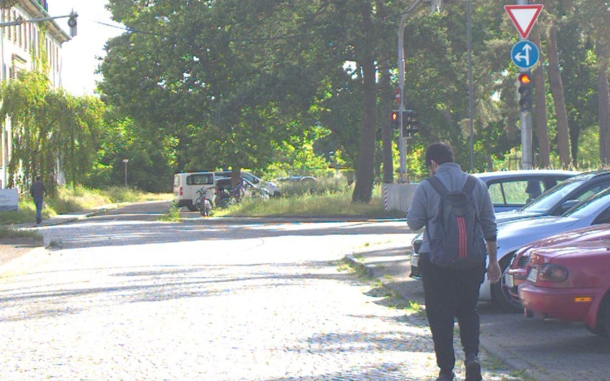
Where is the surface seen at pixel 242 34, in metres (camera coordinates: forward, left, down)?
(79.52, 2.63, -6.54)

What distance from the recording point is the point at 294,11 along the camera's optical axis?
2744 inches

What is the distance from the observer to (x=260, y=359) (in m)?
15.3

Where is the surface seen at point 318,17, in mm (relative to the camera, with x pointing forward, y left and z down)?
(68183, -491, -6209)

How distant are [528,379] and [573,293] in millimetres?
1635

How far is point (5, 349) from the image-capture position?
54.2ft

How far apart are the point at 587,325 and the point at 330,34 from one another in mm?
50091

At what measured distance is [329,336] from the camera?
57.9 ft

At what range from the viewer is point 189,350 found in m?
16.1

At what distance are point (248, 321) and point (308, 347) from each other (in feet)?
9.71

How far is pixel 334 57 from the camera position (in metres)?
68.6

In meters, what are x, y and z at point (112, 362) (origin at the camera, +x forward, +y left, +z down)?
(15.00, 1.53, 1.36)

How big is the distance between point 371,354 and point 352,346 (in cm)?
66

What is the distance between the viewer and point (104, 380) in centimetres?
1381

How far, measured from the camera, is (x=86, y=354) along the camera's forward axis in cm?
1566

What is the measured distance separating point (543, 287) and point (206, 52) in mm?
64394

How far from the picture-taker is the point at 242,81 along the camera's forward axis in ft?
261
